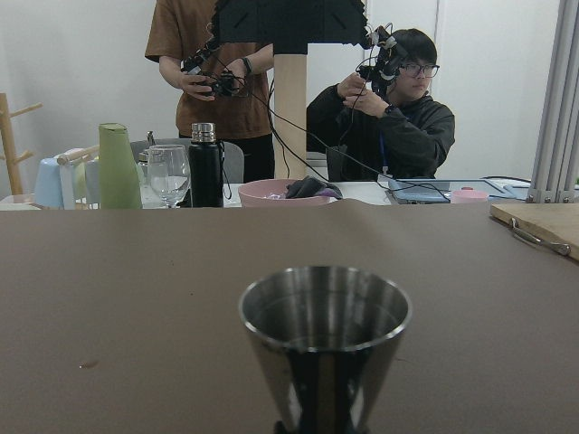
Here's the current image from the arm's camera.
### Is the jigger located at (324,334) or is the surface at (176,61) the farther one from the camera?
The surface at (176,61) is deeper.

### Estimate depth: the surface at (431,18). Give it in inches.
The surface at (431,18) sits about 99.6 inches away.

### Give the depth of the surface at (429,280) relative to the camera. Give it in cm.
That's 43.1 centimetres.

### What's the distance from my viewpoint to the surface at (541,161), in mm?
Looks like 689 millimetres.

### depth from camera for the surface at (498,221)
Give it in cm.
Close to 62.8 centimetres.

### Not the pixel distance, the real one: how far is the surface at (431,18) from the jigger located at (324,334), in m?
Straight line: 2.794 metres.

